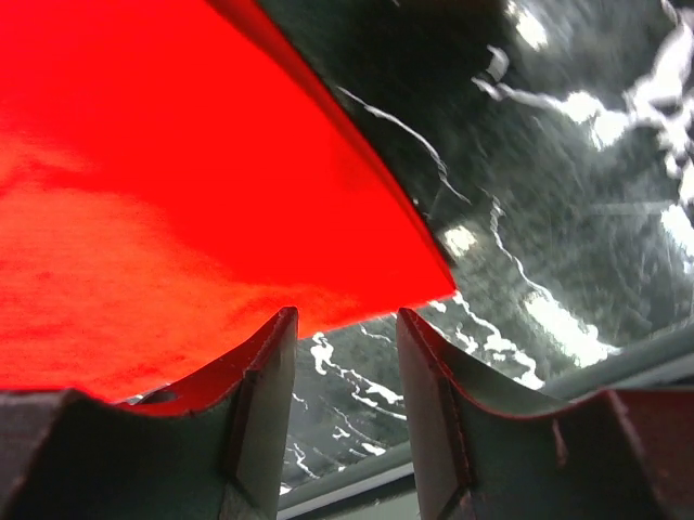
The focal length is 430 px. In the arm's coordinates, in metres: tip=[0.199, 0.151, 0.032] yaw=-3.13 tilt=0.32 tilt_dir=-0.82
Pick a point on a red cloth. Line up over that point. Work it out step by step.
Red cloth: at (184, 197)
Spot straight below the gripper: (360, 274)
Offset right in the image ≈ -0.068 m
Offset up in the image ≈ 0.029 m
Image right, in the arm's axes = (cos(yaw), sin(yaw)) = (cos(-3.13), sin(-3.13)) = (-1.000, -0.012)
Image up, in the arm's axes = (-sin(yaw), cos(yaw)) = (0.012, -1.000)
Move = offset right · image right + offset up · image up = -0.068 · (-1.000, -0.012) + 0.029 · (0.012, -1.000) = (0.068, -0.028) m
Target = tip + move = (0.199, 0.151) + (0.068, -0.028) = (0.267, 0.123) m
Distance to move = √(0.068² + (-0.028)²) = 0.074 m
Already lined up (within 0.02 m)? 0.074 ≥ 0.02, so no
